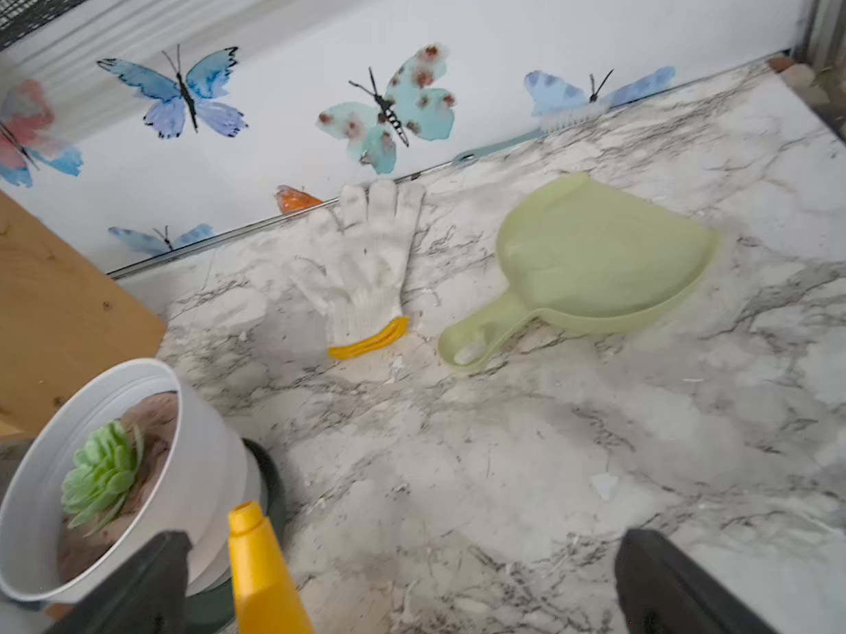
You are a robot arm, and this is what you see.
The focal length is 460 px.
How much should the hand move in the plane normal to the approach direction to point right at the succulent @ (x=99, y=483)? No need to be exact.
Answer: Go 0.17 m to the left and 0.11 m down.
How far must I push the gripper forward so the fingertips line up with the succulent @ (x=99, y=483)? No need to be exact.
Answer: About 0.12 m along the axis.
